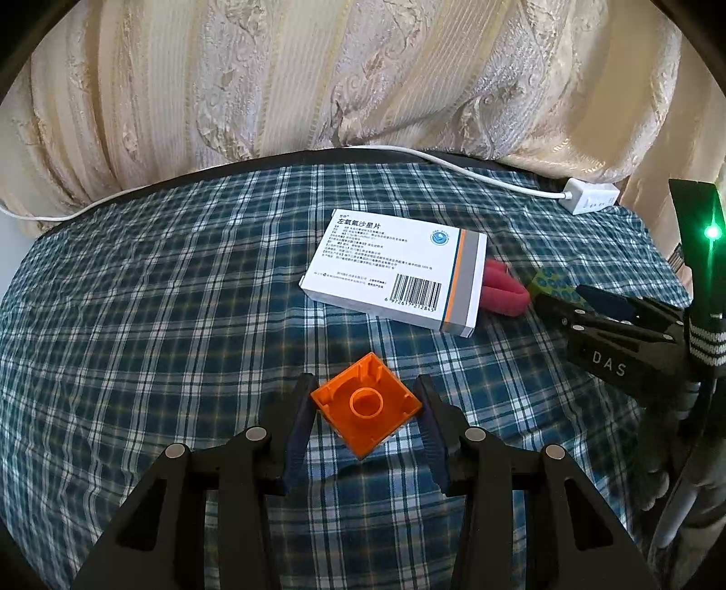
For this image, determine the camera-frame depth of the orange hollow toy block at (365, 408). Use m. 0.103
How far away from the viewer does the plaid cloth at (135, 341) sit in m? 0.149
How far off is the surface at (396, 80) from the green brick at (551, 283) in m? 0.271
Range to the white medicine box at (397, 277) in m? 0.153
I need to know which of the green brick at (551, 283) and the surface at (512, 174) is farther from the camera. surface at (512, 174)
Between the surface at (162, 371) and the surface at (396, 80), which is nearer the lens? surface at (162, 371)
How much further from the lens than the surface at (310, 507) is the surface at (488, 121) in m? 0.150
